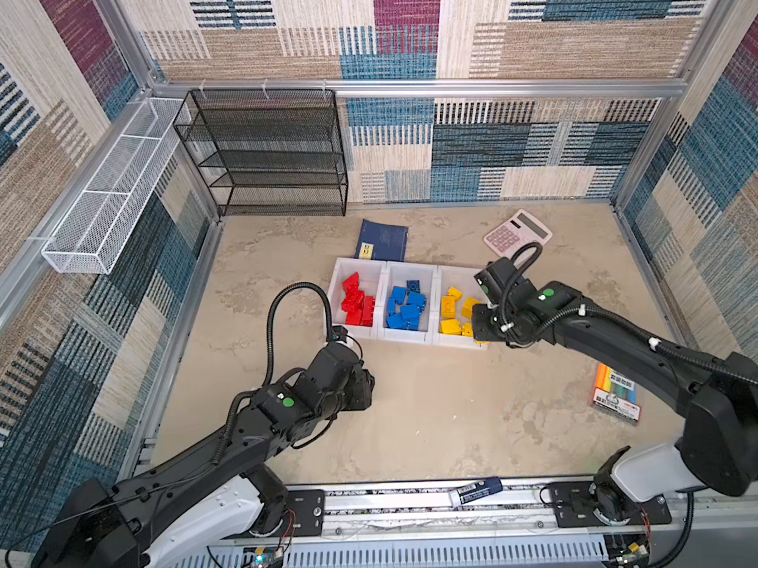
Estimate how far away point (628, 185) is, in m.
1.203
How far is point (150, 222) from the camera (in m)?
0.962
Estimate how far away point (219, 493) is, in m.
0.601
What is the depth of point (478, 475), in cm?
78.7
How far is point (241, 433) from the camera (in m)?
0.531
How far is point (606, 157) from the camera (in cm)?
115.8
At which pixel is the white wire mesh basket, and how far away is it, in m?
(139, 156), 0.852 m
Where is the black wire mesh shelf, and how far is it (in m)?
(257, 151), 1.118 m
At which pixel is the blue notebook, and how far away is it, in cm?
(376, 241), 113.7 cm
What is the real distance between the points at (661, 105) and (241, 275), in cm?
112.0
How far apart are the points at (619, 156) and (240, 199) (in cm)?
107.1
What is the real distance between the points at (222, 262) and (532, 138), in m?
0.880
